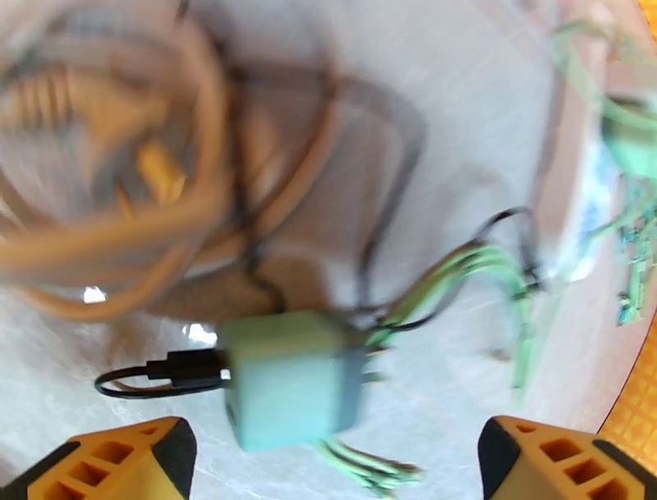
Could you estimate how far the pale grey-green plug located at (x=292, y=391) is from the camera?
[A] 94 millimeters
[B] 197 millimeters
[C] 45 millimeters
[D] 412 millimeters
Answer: [A]
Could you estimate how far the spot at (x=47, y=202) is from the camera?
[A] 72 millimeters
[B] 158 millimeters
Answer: [A]
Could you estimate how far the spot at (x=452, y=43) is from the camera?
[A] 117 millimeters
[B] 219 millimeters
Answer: [A]
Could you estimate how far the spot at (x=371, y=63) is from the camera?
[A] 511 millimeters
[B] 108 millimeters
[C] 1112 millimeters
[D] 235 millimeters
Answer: [B]
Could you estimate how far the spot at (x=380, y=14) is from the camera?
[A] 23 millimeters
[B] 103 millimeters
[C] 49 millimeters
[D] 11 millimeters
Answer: [B]
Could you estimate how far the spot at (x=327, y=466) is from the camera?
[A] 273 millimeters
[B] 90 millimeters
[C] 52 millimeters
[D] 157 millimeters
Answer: [D]
